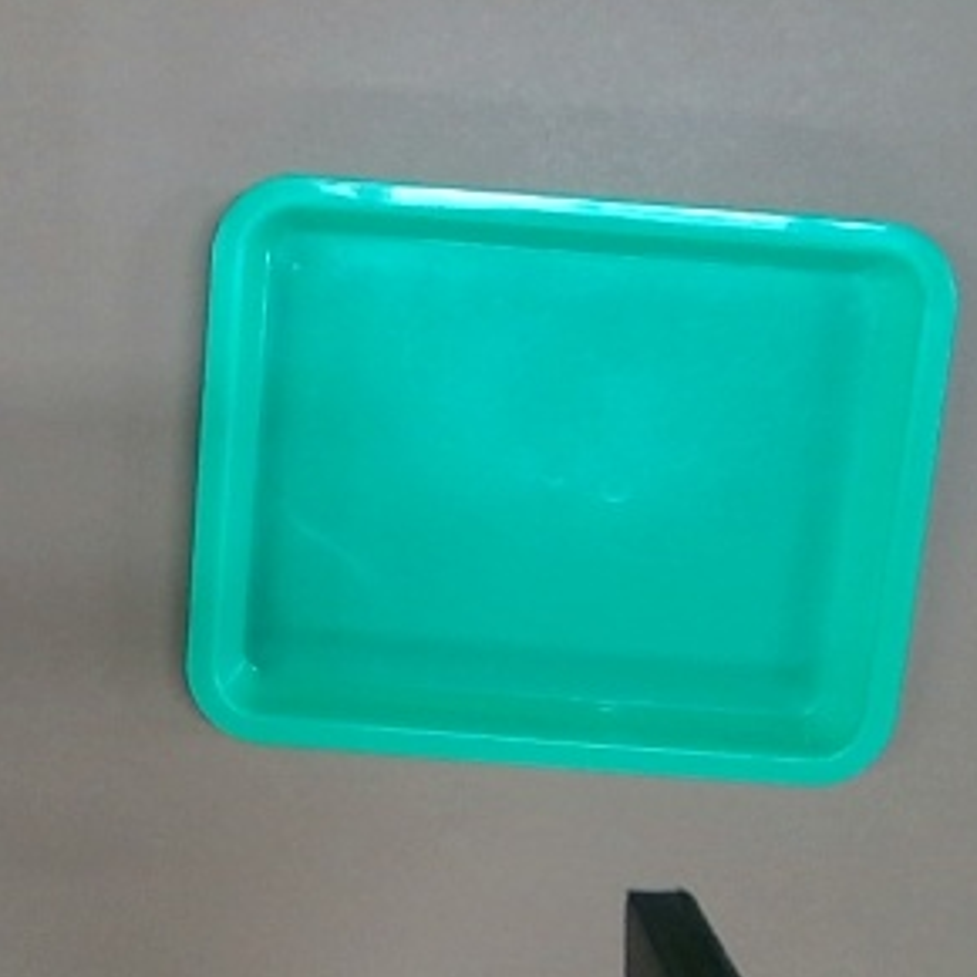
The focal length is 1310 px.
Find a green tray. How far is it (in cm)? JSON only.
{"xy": [571, 469], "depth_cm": 62.0}
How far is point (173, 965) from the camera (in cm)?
66.5
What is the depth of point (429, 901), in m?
0.656
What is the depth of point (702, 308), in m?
0.606
